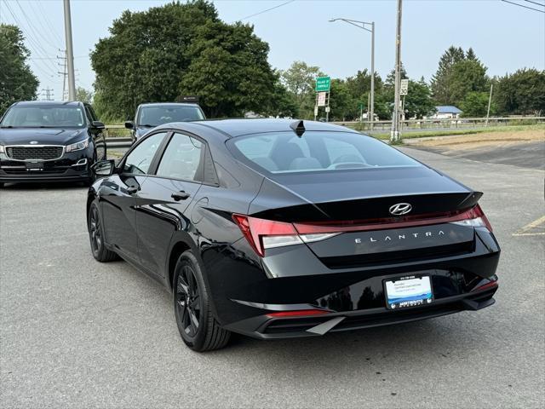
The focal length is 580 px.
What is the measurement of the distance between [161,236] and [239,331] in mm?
1224

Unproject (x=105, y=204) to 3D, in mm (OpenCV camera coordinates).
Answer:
(-1661, -4, 5707)

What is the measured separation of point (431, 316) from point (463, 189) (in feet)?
2.69

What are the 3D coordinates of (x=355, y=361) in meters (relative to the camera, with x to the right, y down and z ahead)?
(0.53, 1.00, 3.66)

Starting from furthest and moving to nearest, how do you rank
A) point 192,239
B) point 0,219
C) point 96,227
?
point 0,219
point 96,227
point 192,239

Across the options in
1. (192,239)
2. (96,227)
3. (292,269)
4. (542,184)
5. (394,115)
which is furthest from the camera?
(394,115)

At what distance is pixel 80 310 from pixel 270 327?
214cm

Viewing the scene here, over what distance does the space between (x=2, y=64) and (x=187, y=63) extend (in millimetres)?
23236

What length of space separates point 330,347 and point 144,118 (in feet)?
40.4

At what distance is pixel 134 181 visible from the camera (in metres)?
5.01

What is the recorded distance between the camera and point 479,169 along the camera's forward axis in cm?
1655

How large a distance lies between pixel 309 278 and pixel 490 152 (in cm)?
2124

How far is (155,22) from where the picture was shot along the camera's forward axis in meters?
55.6

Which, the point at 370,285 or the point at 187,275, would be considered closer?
the point at 370,285

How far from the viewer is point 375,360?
369 centimetres

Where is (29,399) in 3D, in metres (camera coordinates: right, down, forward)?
(-1.35, 1.08, 3.19)

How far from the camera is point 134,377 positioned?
3439 millimetres

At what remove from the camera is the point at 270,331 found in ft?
10.5

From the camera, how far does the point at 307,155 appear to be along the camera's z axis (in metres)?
4.05

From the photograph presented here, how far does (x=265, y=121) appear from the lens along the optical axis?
474 centimetres

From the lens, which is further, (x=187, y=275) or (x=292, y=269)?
(x=187, y=275)

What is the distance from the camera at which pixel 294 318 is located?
10.3 ft
